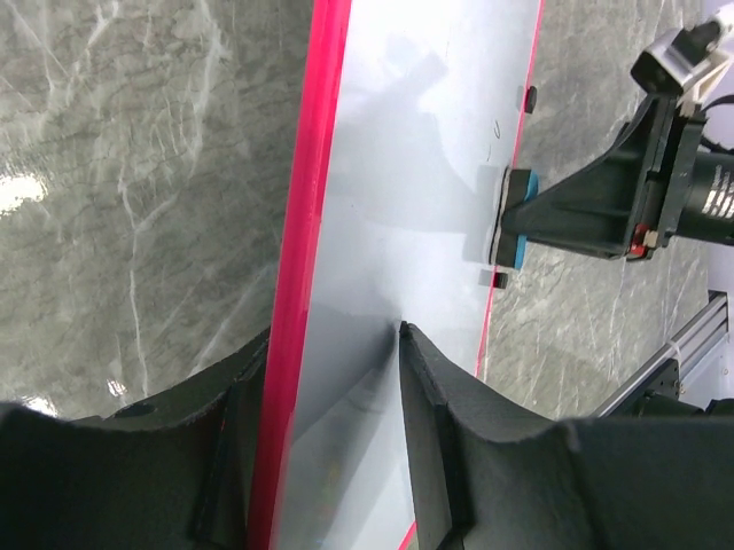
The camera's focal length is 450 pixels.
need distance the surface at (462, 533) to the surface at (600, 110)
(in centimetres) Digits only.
50.7
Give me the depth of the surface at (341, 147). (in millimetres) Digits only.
102
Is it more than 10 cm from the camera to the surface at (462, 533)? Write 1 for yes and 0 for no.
0
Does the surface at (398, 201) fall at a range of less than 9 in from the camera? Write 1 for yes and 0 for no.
1
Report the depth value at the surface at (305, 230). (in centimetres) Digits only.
8.9
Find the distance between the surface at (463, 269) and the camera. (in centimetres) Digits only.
23.8
